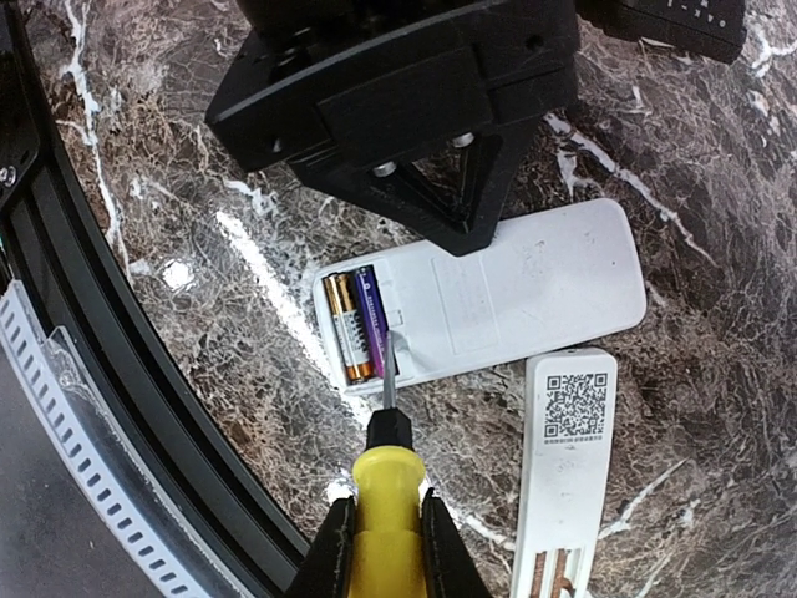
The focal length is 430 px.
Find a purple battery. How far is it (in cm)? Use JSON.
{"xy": [371, 310], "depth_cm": 16.4}
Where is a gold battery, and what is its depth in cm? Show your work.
Location: (346, 320)
Endpoints: (335, 275), (362, 381)
Span in pixels = √((362 - 335)² + (381 - 275)²) = 109 px
Physical span ≈ 4.3 cm
Depth = focal length × physical span / span in pixels = 430 × 4.3 / 109 = 17.0 cm
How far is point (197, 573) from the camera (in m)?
0.200
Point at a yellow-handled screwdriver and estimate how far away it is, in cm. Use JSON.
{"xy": [389, 472], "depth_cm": 9.4}
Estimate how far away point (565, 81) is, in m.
0.066
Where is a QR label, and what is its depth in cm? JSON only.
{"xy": [577, 398], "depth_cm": 15.3}
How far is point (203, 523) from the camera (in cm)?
19.9
